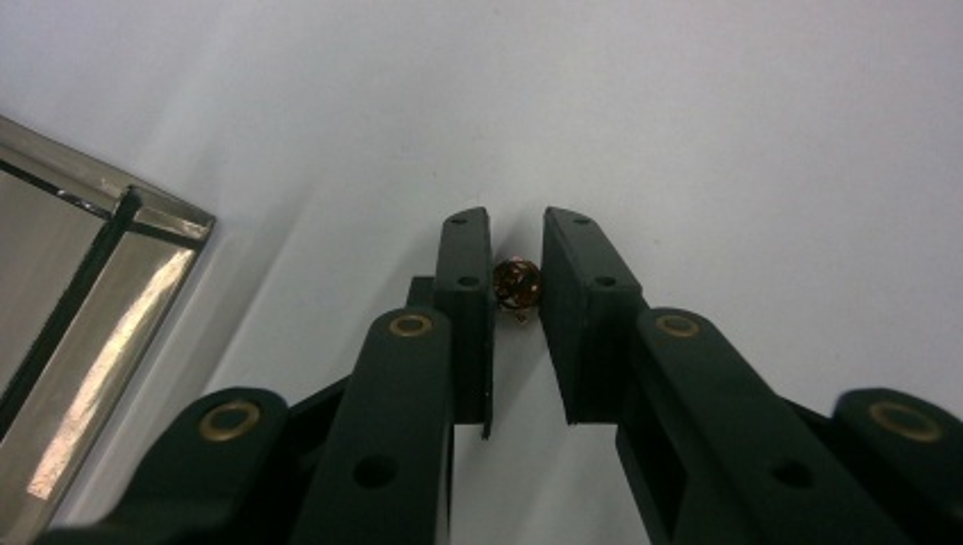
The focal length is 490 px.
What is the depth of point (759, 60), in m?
0.12
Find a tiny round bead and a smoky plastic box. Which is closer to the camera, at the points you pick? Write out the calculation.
Tiny round bead: at (518, 282), depth ≈ 10.2 cm
Smoky plastic box: at (69, 296), depth ≈ 7.9 cm
Compare the depths: 7.9 < 10.2
Closer: smoky plastic box
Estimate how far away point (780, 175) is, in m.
0.12
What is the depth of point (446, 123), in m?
0.12
